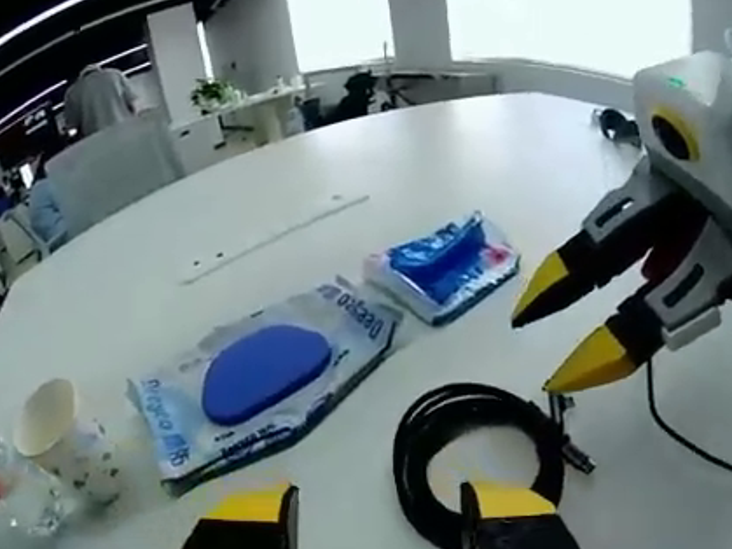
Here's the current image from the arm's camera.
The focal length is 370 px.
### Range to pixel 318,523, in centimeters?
17.7

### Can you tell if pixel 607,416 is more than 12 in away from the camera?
No.

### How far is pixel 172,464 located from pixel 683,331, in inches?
12.0

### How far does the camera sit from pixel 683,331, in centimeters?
11.7

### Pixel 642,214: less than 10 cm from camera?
No.

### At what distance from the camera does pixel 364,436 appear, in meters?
0.225

